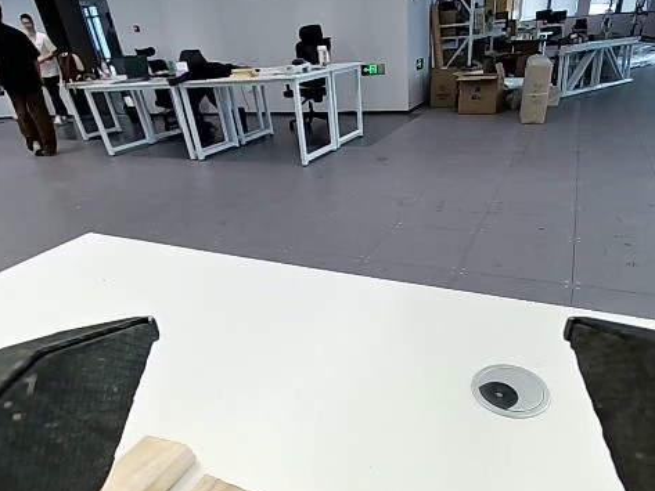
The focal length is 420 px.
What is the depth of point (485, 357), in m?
0.36
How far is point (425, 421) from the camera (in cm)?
31.1
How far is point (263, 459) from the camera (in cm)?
30.0
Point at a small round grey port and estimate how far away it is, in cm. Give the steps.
Position in the image: (513, 392)
Opposite edges: (472, 392), (547, 392)
Apparent span = 547 − 472 = 75 px
Physical span ≈ 5.6 cm
Distance = focal length × physical span / apparent span = 420 × 5.6 / 75 = 31.4 cm
